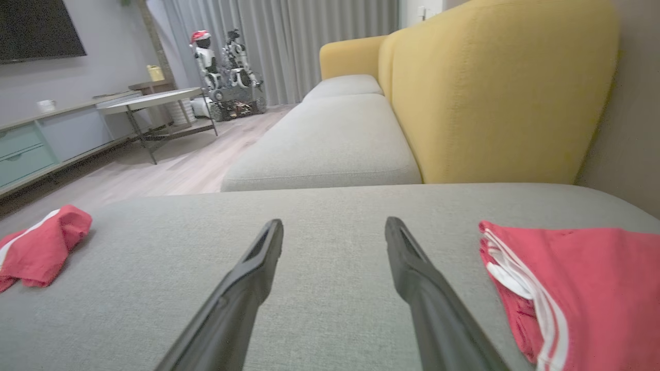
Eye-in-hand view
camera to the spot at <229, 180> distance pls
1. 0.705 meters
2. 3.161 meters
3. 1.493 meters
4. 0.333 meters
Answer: 1
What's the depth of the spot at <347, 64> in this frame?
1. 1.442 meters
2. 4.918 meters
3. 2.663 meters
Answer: 3
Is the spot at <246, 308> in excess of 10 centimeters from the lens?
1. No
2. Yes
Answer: 1
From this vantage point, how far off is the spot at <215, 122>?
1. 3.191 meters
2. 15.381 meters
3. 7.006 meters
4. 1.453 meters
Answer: 1
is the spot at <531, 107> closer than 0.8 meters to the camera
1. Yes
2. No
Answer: 1
